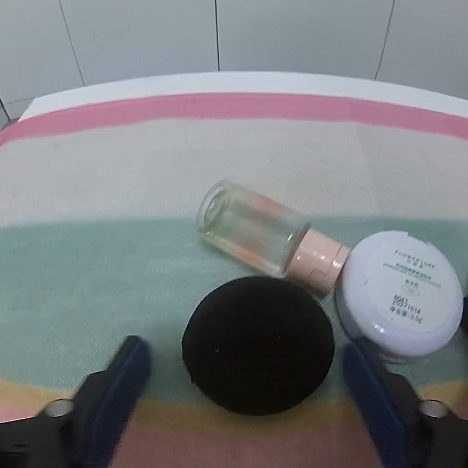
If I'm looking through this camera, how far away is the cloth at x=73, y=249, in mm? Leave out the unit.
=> 145
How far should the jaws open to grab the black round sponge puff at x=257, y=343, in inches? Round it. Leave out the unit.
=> 2
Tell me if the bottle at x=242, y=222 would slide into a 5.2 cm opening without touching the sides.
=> Yes
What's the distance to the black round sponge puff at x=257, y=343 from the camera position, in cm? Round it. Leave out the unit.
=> 11
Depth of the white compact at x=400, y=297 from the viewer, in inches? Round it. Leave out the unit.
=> 5
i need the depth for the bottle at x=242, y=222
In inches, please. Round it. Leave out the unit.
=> 5
